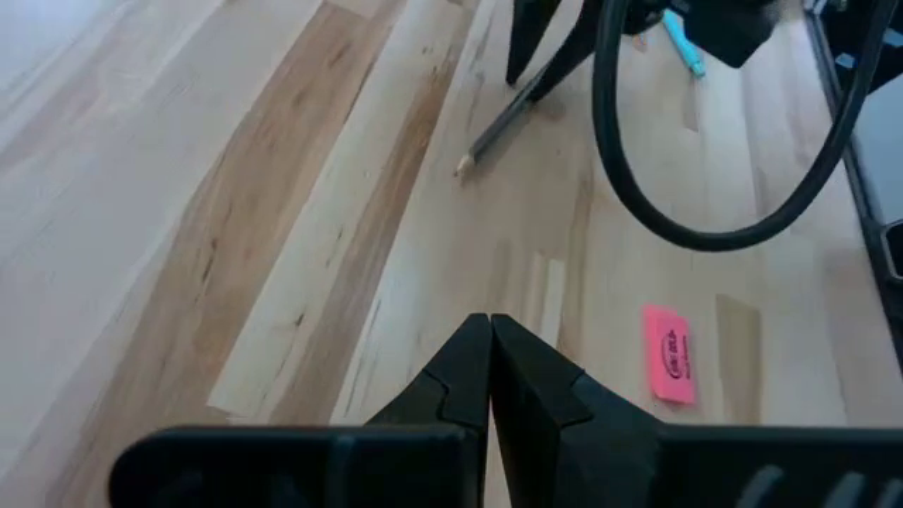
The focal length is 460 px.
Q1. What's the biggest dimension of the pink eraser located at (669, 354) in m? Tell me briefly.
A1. Probably 0.049 m.

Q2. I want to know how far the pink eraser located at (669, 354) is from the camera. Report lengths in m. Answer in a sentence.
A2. It's roughly 0.226 m from the lens.

